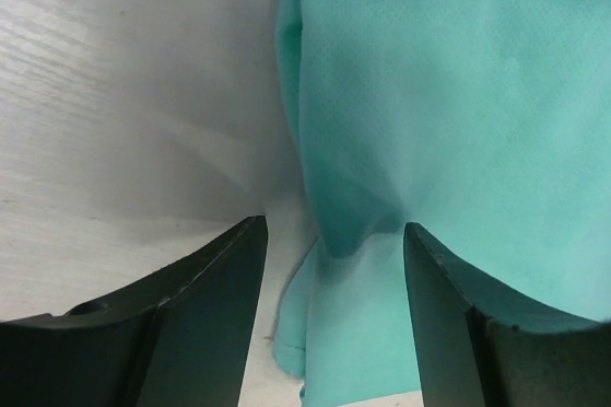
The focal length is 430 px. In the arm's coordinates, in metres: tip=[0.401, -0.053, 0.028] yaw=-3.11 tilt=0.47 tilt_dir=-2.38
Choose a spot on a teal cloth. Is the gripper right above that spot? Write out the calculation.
Teal cloth: at (504, 103)
Spot straight below the gripper: (333, 229)
Error right in the picture ≈ 0.059 m
Error up in the picture ≈ 0.040 m
Picture right, in the arm's axes = (cos(yaw), sin(yaw)) = (cos(-3.11), sin(-3.11)) = (-1.000, -0.032)
Picture up, in the arm's axes = (-sin(yaw), cos(yaw)) = (0.032, -1.000)
Move = error right × picture right + error up × picture up = 0.059 × (-1.000, -0.032) + 0.040 × (0.032, -1.000) = (-0.058, -0.042) m
New position = tip + move = (0.401, -0.053) + (-0.058, -0.042) = (0.343, -0.095) m
Distance to move = √((-0.058)² + (-0.042)²) = 0.072 m
Lined up (within 0.02 m)? 0.072 ≥ 0.02, so no
